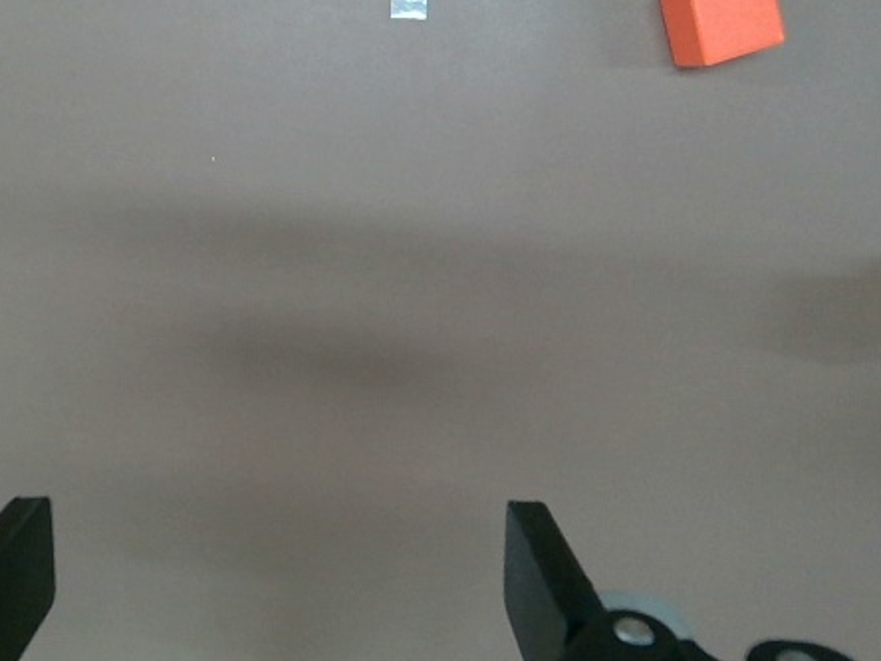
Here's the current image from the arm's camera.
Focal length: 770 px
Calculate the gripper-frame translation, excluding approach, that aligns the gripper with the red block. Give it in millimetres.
245 to the right; 160 up
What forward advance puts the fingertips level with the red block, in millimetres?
307
